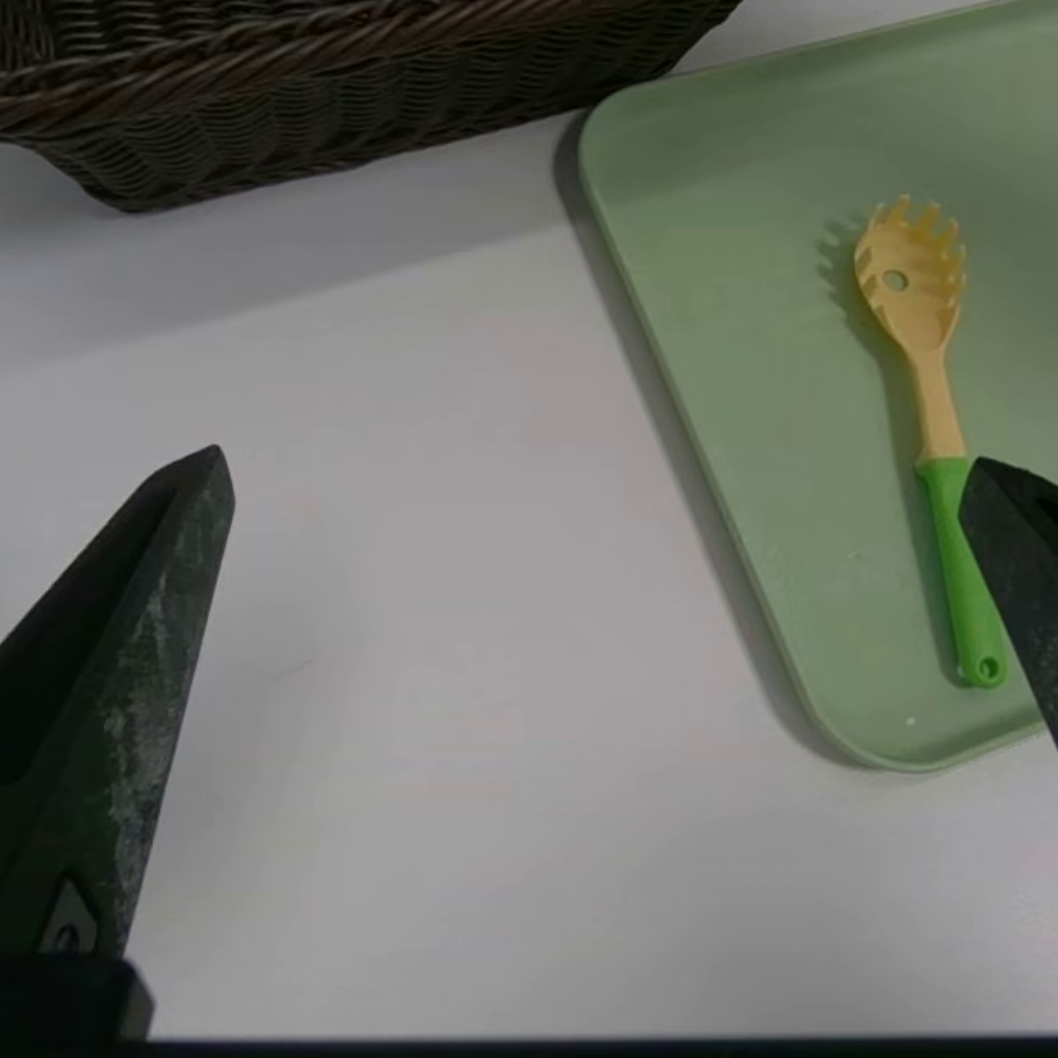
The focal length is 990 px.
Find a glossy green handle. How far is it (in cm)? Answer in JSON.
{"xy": [942, 472], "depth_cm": 32.8}
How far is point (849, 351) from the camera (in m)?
0.356
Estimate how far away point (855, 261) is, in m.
0.358
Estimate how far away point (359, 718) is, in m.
0.307
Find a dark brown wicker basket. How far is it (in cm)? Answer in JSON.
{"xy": [203, 78], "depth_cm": 26.2}
